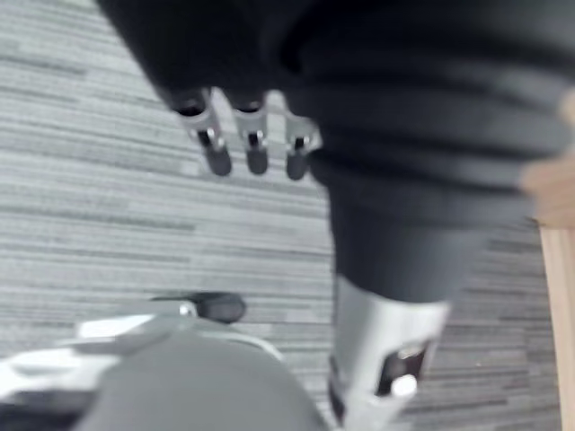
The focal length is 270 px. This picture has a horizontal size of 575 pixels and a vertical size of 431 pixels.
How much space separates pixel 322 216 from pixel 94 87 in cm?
61.7

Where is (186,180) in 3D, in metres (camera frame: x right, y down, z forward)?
(-0.260, -0.096, 0.644)

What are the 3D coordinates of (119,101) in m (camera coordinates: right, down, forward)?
(-0.414, -0.280, 0.640)

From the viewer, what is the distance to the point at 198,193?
64.5 cm

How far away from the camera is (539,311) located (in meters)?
0.848

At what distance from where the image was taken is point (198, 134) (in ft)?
0.484

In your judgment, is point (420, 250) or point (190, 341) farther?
point (190, 341)

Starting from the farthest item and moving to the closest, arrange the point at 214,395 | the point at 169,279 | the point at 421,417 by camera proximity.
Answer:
the point at 421,417
the point at 169,279
the point at 214,395

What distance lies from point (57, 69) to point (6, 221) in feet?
1.172

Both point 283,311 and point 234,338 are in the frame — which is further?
point 283,311

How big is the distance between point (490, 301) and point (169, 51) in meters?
0.994

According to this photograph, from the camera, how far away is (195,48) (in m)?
0.066

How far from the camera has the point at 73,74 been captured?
2.051 ft

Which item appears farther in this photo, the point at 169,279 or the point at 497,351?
the point at 497,351

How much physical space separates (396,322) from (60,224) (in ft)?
2.359

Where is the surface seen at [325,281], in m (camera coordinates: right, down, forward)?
(0.074, 0.152, 0.681)

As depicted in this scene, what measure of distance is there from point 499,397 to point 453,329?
0.764ft

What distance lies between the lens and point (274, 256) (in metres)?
0.660

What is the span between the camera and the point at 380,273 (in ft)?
0.208

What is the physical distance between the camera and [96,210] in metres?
0.589

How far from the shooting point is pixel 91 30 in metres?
0.654

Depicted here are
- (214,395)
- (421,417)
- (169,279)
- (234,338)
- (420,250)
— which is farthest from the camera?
(421,417)

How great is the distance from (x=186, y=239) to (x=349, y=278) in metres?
0.612
